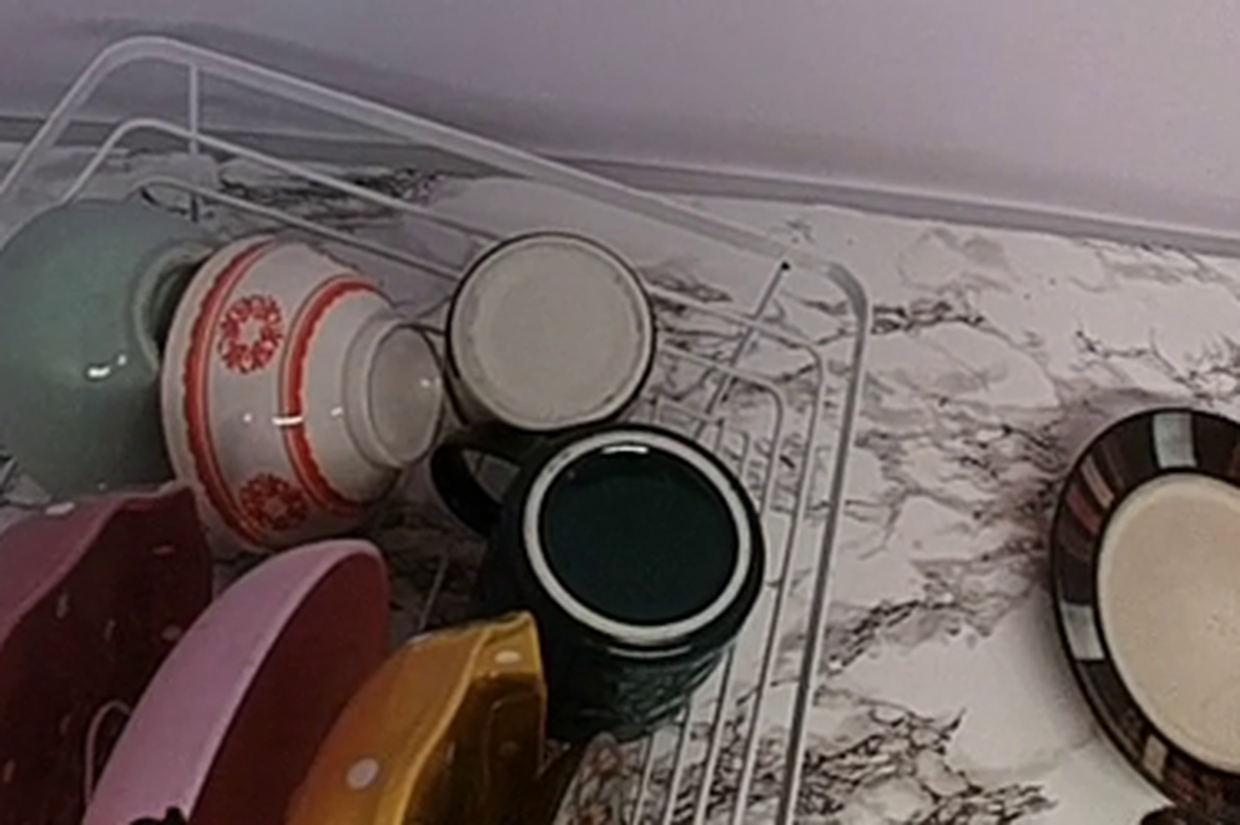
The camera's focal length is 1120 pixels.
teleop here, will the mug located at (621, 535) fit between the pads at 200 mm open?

yep

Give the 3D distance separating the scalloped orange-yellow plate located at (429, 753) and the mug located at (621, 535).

roughly 132 mm

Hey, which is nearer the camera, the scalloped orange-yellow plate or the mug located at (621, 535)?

the scalloped orange-yellow plate

